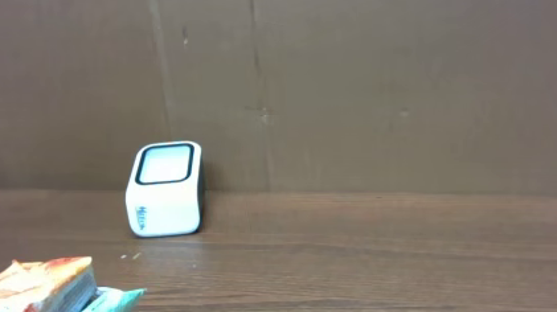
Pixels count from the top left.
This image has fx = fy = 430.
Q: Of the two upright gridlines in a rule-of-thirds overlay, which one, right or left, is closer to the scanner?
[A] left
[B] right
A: [A]
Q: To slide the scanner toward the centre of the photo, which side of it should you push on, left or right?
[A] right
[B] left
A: [B]
